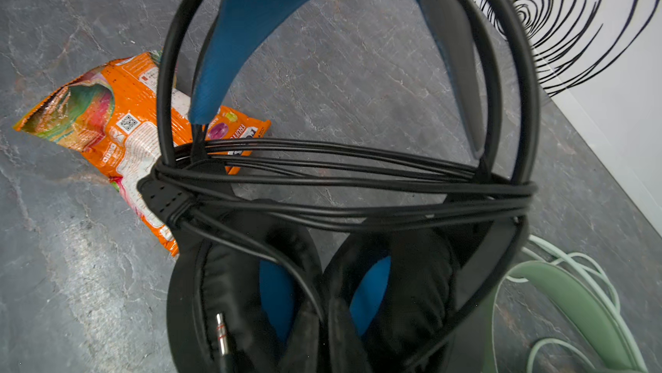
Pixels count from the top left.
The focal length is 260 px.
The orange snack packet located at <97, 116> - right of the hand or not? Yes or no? No
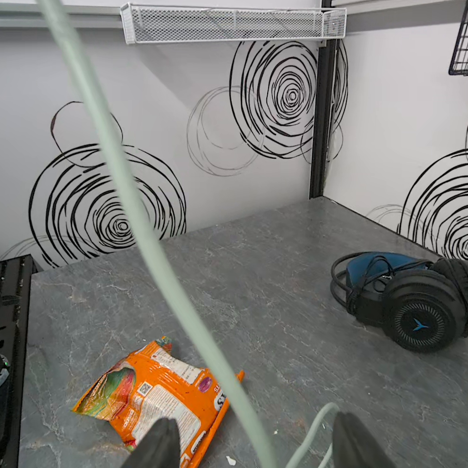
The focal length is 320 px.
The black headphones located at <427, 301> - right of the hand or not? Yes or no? Yes
